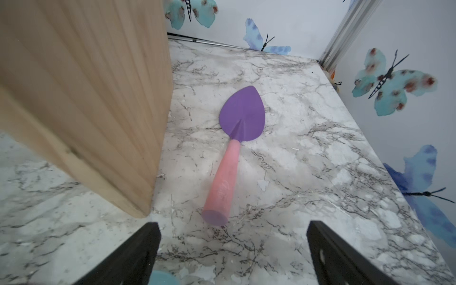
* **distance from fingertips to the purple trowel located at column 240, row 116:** 18 centimeters.
